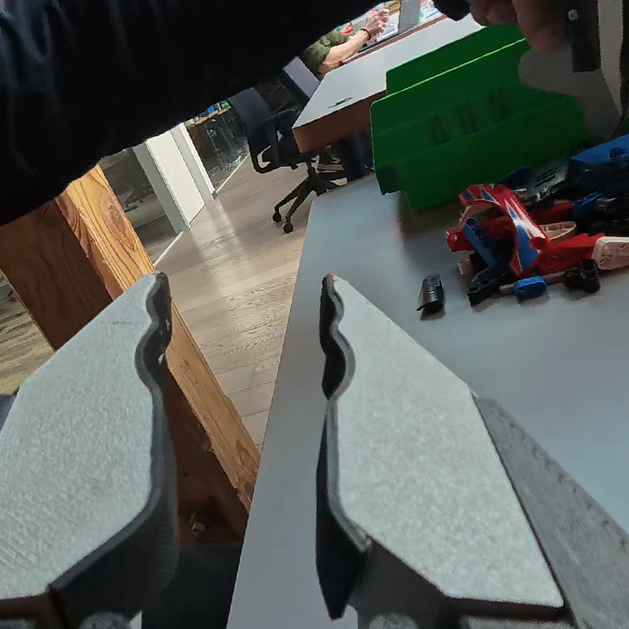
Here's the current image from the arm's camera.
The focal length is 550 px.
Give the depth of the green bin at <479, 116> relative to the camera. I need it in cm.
Looks like 44.8 cm.

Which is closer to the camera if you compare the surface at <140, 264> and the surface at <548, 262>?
The surface at <548, 262>.

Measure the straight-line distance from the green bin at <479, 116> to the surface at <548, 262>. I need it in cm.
They're about 17.5 cm apart.

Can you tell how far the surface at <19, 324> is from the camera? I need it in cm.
Looks like 387.9 cm.

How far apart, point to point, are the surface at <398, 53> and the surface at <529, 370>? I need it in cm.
Estimated: 111.5 cm.

